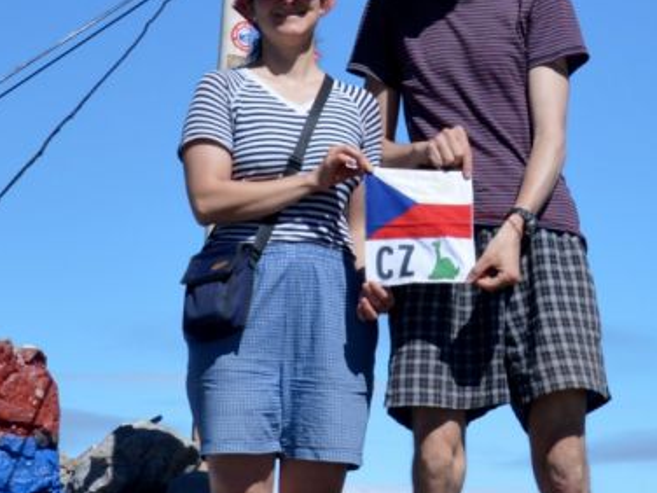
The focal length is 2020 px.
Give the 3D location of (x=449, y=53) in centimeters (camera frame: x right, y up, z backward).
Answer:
(42, 67, -695)

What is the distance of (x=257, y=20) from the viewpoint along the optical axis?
22.4ft

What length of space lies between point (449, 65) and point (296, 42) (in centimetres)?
56

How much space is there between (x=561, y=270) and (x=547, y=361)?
0.32 meters

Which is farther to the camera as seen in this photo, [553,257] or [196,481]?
[196,481]

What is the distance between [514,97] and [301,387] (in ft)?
4.12

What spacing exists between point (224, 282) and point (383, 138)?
852 mm

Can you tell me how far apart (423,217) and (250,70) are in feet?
2.69

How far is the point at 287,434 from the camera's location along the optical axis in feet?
21.7

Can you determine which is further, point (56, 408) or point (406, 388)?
point (56, 408)

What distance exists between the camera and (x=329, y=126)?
22.1 ft

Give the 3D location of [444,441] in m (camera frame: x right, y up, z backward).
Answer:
(0.38, -0.65, -6.71)

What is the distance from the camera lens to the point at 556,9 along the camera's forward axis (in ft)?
23.0

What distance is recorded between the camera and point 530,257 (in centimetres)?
683

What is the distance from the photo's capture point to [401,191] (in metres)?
6.55

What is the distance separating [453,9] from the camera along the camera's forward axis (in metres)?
7.01

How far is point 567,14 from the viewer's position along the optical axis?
23.0 feet

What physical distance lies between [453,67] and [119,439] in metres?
2.42

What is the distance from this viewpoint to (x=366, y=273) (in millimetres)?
6735

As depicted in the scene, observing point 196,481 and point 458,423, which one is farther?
point 196,481

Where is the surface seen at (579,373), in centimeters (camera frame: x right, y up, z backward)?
(83, -42, -673)
